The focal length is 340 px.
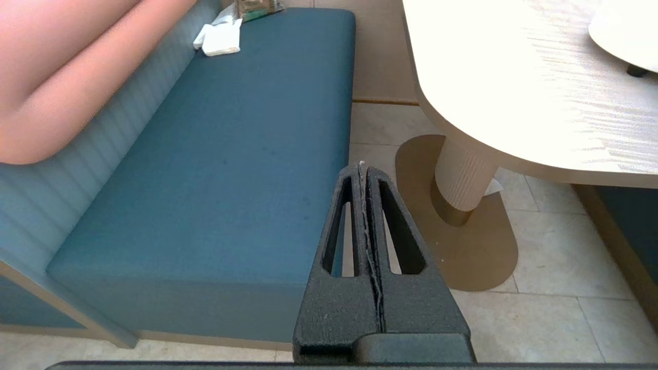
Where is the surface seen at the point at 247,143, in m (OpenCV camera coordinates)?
(-0.194, -0.110, 0.792)

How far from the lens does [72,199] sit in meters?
0.67

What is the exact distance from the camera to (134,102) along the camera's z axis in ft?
2.75

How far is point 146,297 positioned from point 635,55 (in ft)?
2.93

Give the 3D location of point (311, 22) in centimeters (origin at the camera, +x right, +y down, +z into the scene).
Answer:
(-6.7, -61.9, 123.5)

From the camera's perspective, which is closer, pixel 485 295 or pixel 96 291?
pixel 96 291

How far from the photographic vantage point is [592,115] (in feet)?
1.31

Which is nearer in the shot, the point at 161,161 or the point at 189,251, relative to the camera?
the point at 189,251

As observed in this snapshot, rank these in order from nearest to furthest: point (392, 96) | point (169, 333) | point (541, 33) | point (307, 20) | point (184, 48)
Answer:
point (541, 33), point (169, 333), point (184, 48), point (307, 20), point (392, 96)

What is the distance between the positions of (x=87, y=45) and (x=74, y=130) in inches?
6.47

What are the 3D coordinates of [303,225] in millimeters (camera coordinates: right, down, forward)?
(-49, 69, 635)

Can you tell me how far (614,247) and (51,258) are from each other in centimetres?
146.4

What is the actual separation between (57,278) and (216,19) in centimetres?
105.3

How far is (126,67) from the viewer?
701 mm

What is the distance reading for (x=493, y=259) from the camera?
1048 millimetres

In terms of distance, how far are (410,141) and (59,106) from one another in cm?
116.8

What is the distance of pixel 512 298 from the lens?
958 millimetres

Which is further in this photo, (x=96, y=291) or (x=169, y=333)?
(x=169, y=333)

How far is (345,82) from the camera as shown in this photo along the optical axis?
98.1 cm

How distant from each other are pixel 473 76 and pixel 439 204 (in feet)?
2.38

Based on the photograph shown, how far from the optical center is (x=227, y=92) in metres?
0.94

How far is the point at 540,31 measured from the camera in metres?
0.55

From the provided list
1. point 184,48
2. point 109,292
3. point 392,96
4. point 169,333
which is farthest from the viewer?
point 392,96
